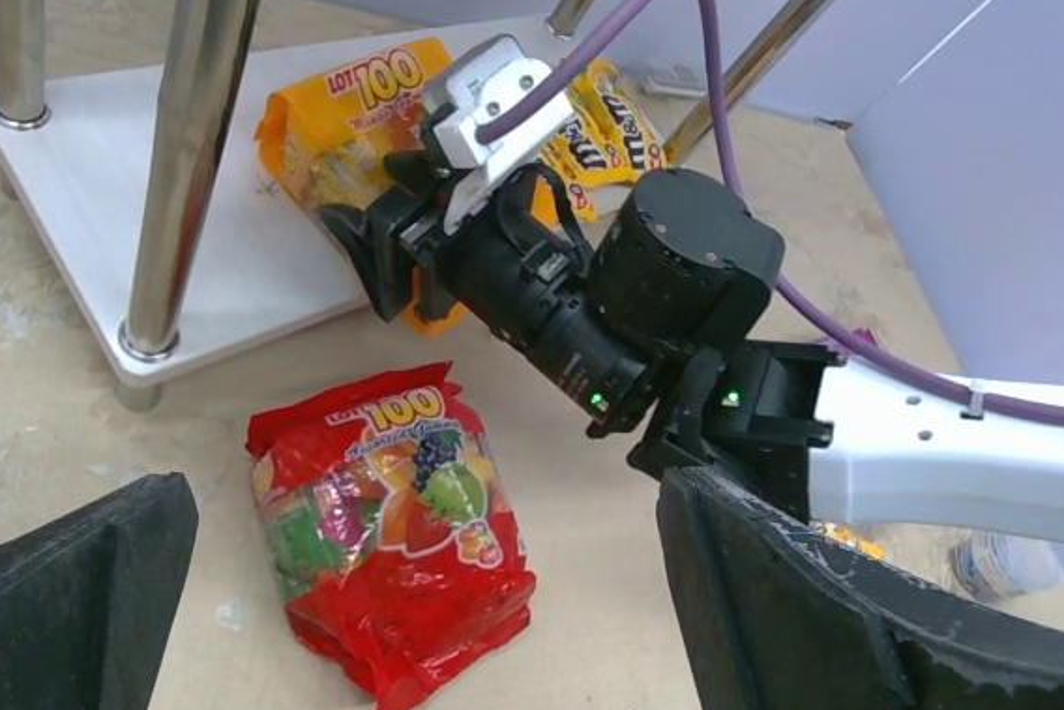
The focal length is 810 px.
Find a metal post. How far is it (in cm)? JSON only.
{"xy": [770, 47], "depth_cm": 58.5}
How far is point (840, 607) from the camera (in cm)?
8.2
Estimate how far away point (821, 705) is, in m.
0.085
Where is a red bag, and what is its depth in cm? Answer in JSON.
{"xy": [407, 581], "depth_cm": 43.1}
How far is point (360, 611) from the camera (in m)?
0.411
